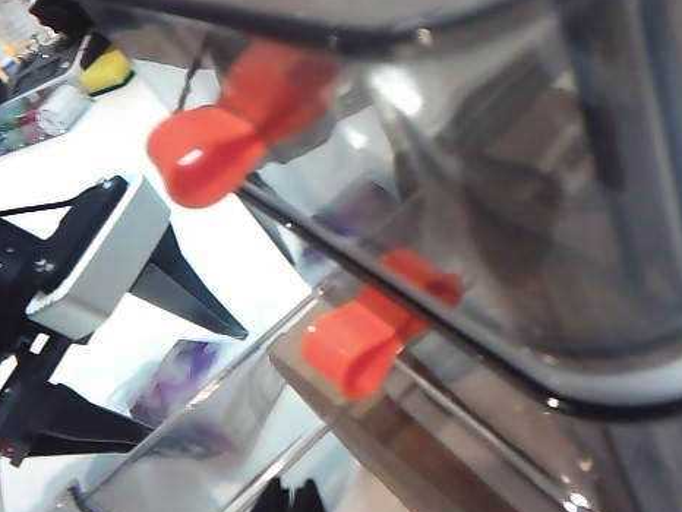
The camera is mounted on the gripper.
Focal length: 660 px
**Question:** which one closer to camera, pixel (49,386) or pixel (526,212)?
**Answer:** pixel (526,212)

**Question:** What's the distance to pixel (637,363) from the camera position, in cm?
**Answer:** 7.0 cm

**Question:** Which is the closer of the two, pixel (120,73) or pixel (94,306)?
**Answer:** pixel (94,306)

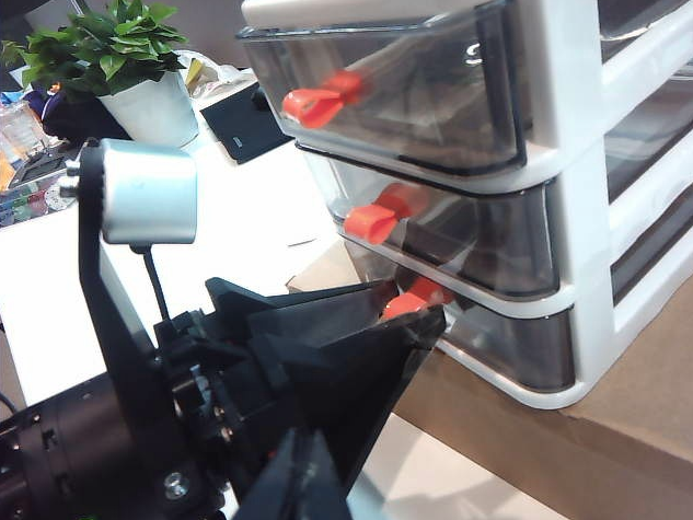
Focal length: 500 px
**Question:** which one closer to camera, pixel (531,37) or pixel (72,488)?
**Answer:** pixel (531,37)

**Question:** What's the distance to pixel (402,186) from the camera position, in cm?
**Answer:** 17.6 cm

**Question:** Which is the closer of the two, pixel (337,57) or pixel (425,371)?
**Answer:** pixel (337,57)

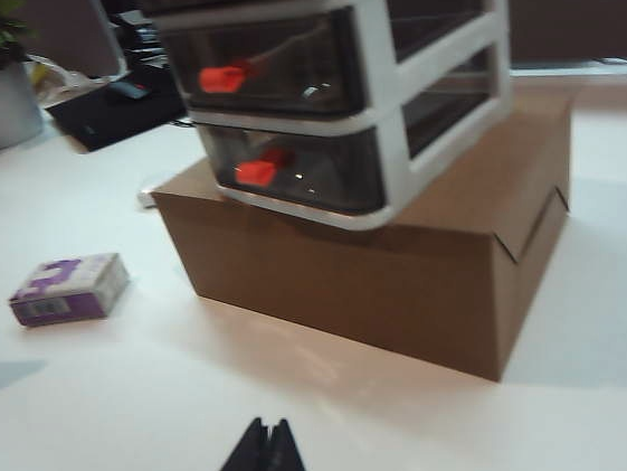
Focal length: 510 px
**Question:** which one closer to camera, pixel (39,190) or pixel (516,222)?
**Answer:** pixel (516,222)

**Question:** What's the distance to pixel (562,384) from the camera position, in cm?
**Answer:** 25.9 cm

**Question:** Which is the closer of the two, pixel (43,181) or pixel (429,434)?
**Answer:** pixel (429,434)

